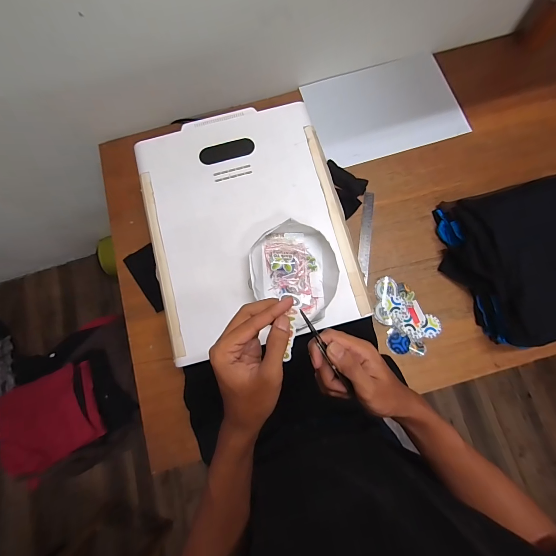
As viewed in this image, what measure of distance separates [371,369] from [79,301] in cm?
173.3

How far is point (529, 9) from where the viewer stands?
82.8cm

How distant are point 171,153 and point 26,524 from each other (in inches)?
73.07

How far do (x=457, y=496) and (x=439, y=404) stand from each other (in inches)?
49.20

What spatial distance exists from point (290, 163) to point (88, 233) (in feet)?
4.934

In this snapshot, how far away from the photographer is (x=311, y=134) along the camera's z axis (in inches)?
25.84

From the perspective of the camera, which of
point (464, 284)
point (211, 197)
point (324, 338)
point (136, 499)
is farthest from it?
point (136, 499)

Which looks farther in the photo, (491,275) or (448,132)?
(448,132)

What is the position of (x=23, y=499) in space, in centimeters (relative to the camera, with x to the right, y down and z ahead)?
(-121.8, 105.4, 140.4)

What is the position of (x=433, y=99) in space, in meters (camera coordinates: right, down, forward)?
(0.453, -0.523, 0.868)

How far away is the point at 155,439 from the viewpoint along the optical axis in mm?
683

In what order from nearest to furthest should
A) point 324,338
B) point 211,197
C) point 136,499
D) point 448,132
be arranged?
point 324,338 → point 211,197 → point 448,132 → point 136,499

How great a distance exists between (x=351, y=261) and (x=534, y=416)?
1.521m

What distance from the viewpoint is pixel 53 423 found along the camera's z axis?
31.86 inches

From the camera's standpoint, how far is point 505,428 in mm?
1416

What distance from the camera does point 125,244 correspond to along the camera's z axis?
2.607ft

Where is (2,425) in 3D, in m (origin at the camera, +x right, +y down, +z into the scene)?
(-0.761, 0.407, 0.808)

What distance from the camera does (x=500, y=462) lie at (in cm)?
140.2

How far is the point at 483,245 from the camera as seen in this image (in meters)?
0.670

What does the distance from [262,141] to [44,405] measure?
36.18 inches

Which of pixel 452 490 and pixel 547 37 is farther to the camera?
pixel 547 37

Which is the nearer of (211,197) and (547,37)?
(211,197)

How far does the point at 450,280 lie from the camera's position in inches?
30.13
